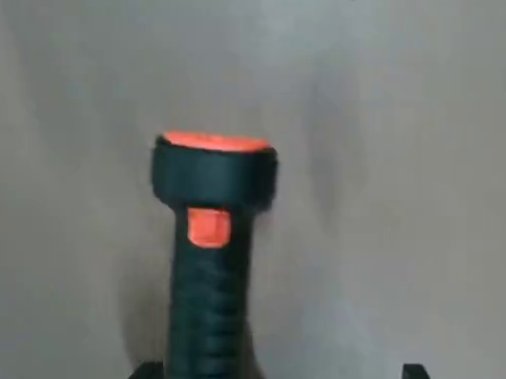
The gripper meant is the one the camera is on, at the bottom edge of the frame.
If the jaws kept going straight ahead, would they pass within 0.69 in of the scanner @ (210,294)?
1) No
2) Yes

1)

